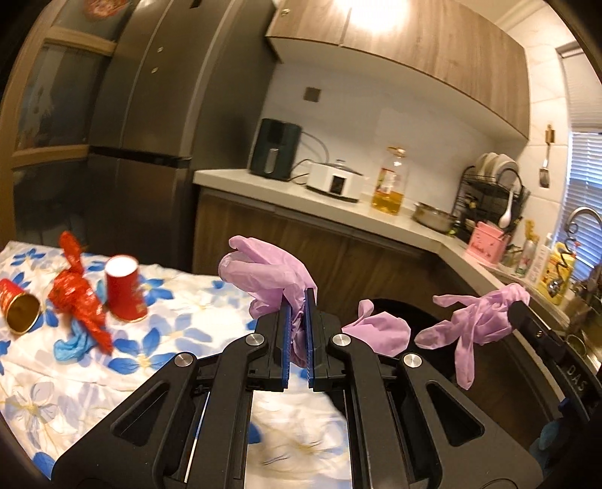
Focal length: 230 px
Prompt: How much is the distance from the purple glove near (263, 272) to the point at (145, 309)?
Response: about 28.7 cm

Prompt: Is the distance from the camera to the point at (156, 257) greater than the distance to the purple glove near (263, 272)?
Response: yes

Prompt: camera to the point at (465, 102) distance pls
Response: about 79.4 cm

Prompt: Would you say the point at (205, 71) is behind the point at (389, 195), depth-wise, from the camera's view?
Response: no

Prompt: Quick one: depth of the point at (145, 309)?
Response: about 28.5 cm

